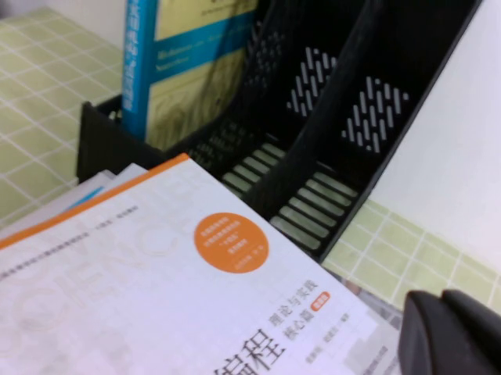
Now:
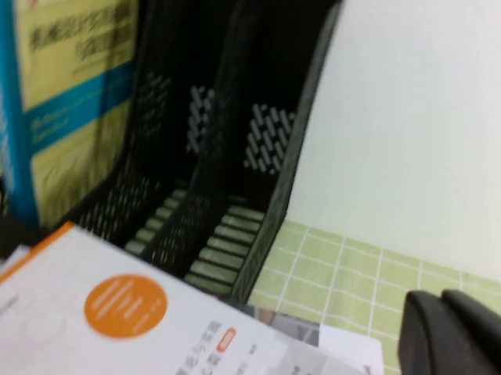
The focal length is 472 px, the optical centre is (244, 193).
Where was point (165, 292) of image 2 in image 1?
[268, 240]
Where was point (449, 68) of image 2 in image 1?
out of view
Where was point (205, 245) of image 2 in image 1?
[286, 203]
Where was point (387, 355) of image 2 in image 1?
hidden
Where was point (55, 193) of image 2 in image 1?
[162, 122]
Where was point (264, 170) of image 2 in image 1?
[360, 145]
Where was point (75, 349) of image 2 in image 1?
[183, 271]
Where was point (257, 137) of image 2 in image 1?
[363, 111]
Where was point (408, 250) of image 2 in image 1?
[487, 259]
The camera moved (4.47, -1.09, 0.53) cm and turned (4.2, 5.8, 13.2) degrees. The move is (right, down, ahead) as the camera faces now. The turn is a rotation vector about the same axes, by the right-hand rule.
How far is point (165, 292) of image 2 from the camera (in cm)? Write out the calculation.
Match in image 1: (268, 240)
Lens distortion: small
With the camera's turn undone = (268, 240) rotated by (-4.2, -5.8, -13.2) degrees = (235, 274)
Shift in x = 235 - 165 = 70 px
Pixels from centre = 235 - 244 = -9 px
Depth = (focal length · move right - pixels from centre · move ahead) / shift = (472 · 4.47 - (-9) · 0.53) / 70 = (2109.84 - (-4.77)) / 70 = 2114.61 / 70 = 30.2 cm
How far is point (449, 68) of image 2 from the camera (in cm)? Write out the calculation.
Match in image 1: out of view, so can't triangulate
Depth by eye ≈ 46.1 cm
